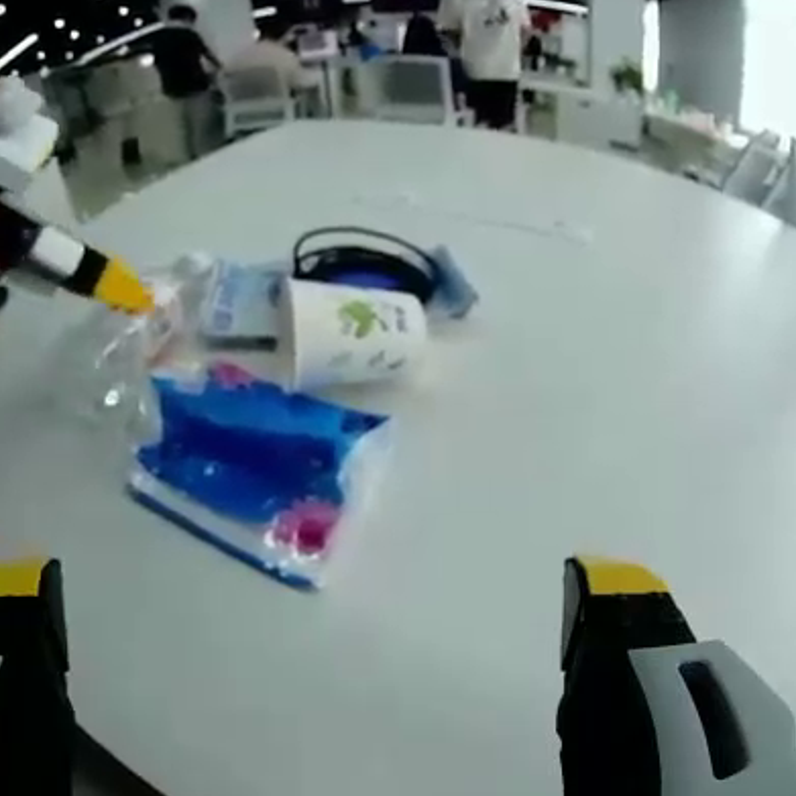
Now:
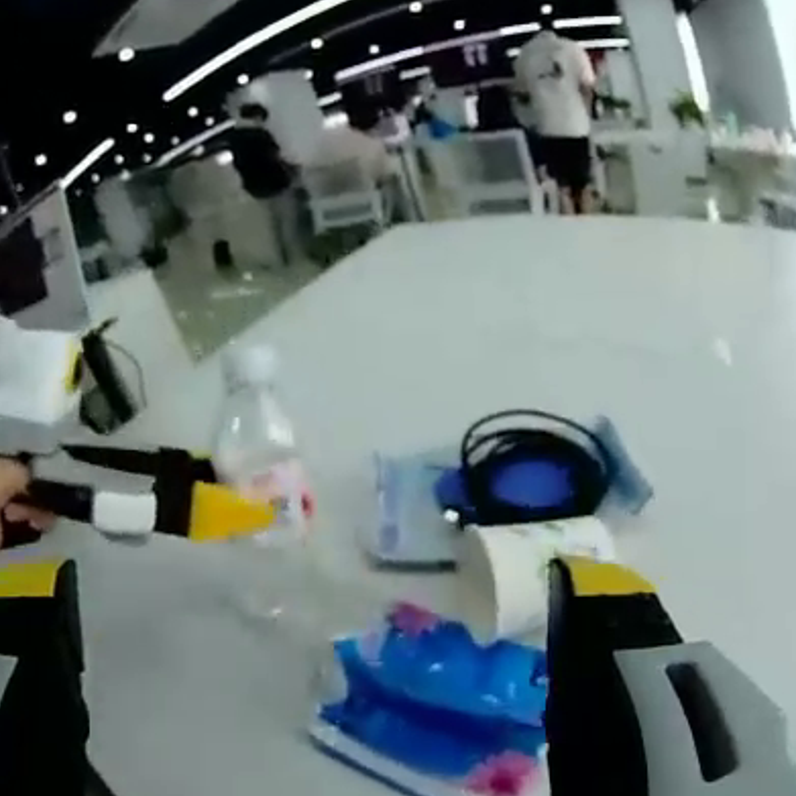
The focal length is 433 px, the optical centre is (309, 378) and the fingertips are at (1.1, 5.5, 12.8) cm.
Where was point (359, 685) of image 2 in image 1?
[175, 425]
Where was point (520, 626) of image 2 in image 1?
[321, 373]
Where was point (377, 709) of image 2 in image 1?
[191, 454]
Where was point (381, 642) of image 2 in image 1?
[200, 390]
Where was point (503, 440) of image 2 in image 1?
[338, 253]
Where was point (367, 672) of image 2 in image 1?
[182, 406]
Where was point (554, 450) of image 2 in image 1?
[389, 267]
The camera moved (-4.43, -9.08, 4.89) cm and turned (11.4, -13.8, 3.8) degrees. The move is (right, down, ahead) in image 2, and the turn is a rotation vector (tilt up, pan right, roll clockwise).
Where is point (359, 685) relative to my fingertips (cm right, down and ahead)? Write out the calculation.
Same point in image 1: (175, 425)
Lens distortion: too large to triangulate
Estimated depth ≈ 19.0 cm
Right of the camera ≈ 2.7 cm
Down from the camera ≈ 16.6 cm
From the fingertips = (right, down, depth) − fingertips = (2.7, 16.6, 19.0) − (1.1, 5.5, 12.8) = (1.6, 11.1, 6.2) cm
Would closing now pinch that exact spot? no
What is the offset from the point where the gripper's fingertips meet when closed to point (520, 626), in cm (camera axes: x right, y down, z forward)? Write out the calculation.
Same point in image 1: (321, 373)
Lens distortion: too large to triangulate
Estimated depth ≈ 17.8 cm
Right of the camera ≈ 10.9 cm
Down from the camera ≈ 12.9 cm
From the fingertips = (right, down, depth) − fingertips = (10.9, 12.9, 17.8) − (1.1, 5.5, 12.8) = (9.8, 7.4, 5.0) cm
Would closing now pinch that exact spot? no
